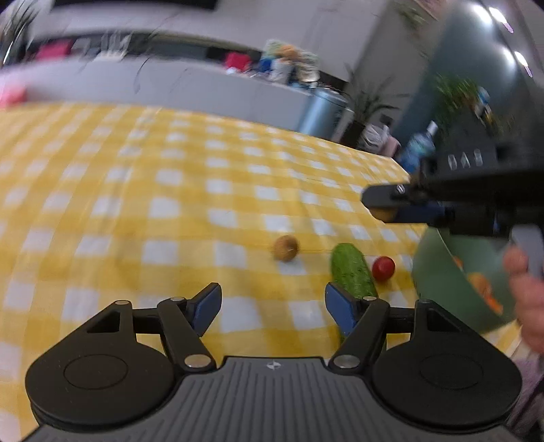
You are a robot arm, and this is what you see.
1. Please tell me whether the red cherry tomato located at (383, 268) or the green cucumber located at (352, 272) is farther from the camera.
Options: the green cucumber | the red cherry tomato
the red cherry tomato
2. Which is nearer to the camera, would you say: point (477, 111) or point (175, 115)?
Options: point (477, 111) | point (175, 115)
point (175, 115)
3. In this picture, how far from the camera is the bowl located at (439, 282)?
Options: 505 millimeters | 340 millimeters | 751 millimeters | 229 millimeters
229 millimeters
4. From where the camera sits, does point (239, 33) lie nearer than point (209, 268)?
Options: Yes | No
No
